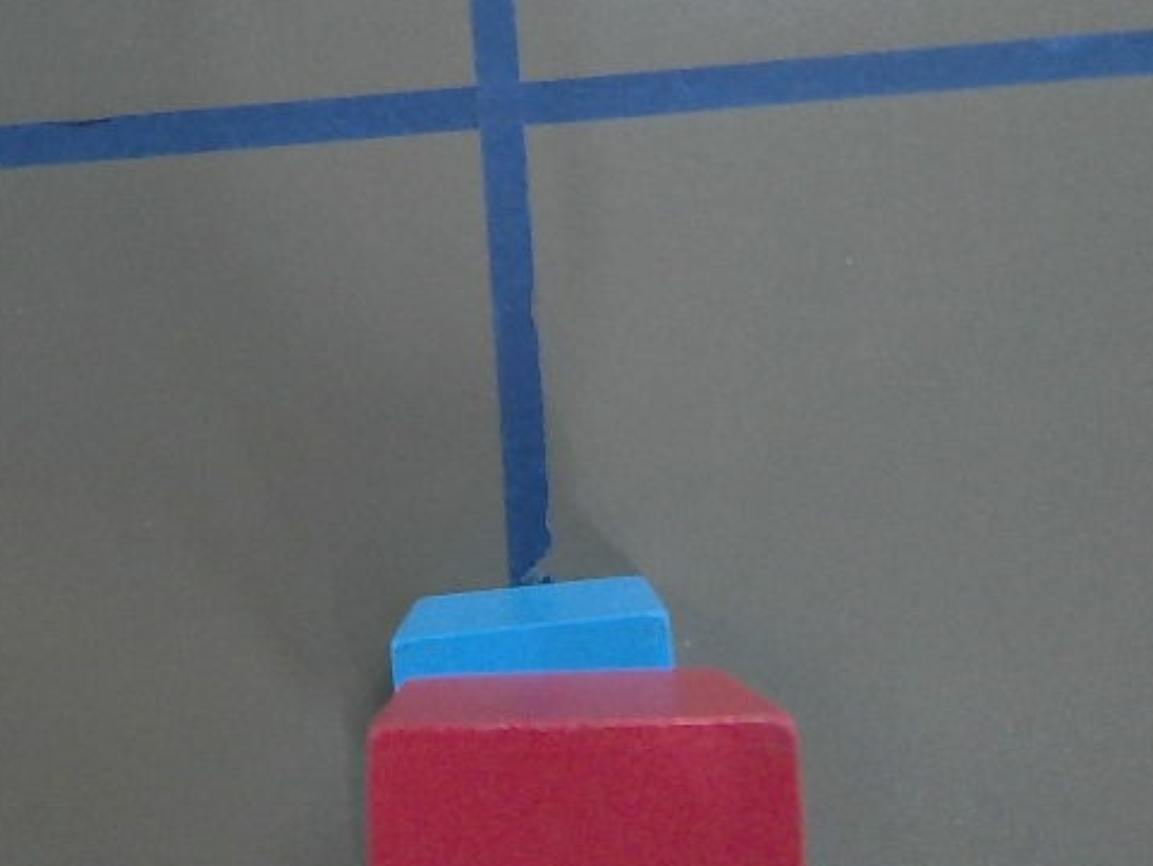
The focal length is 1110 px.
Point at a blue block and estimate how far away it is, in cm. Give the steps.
Location: (529, 632)
Edges: (393, 640), (670, 620)
Apparent span = sqrt((670 - 393)**2 + (640 - 620)**2) = 278 px
Actual span ~ 5.0 cm
Depth = focal length * actual span / apparent span = 1110 * 5.0 / 278 = 20.0 cm
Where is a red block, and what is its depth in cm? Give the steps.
Location: (580, 788)
Edges: (367, 784), (800, 784)
Apparent span = 800 - 367 = 433 px
Actual span ~ 5.6 cm
Depth = focal length * actual span / apparent span = 1110 * 5.6 / 433 = 14.4 cm
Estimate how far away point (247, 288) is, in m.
0.251
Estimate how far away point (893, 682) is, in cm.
24.2
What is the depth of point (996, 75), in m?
0.248
